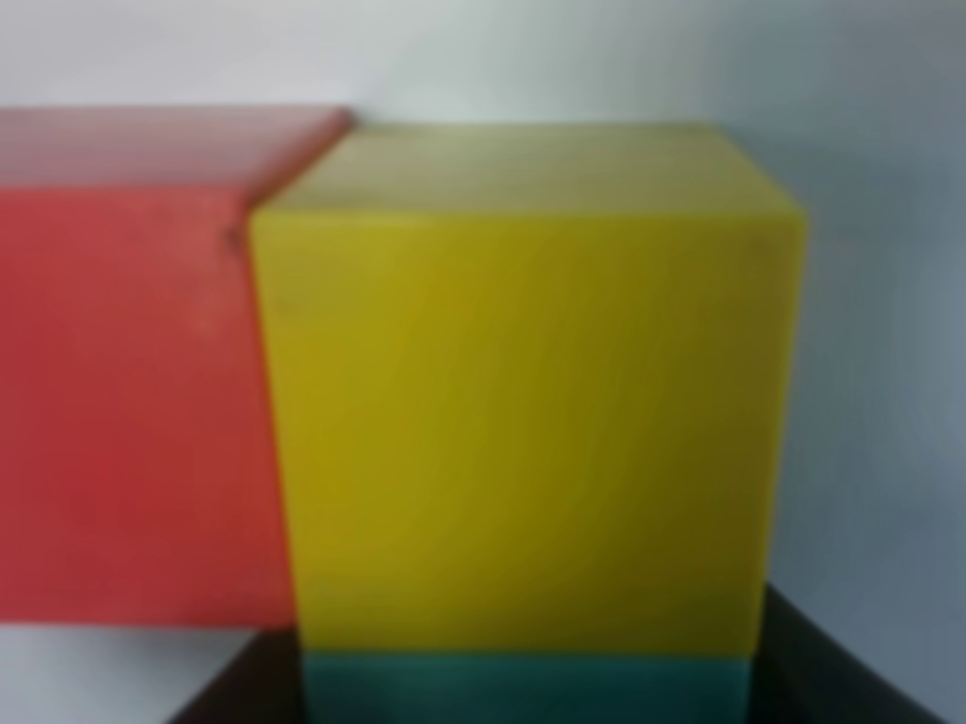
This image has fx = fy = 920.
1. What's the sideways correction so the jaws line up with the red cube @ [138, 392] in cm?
3.3 centimetres to the left.
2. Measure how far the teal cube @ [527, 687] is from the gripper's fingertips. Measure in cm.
2.9 centimetres.
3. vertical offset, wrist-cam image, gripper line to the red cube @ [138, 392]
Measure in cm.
4.1 centimetres up.
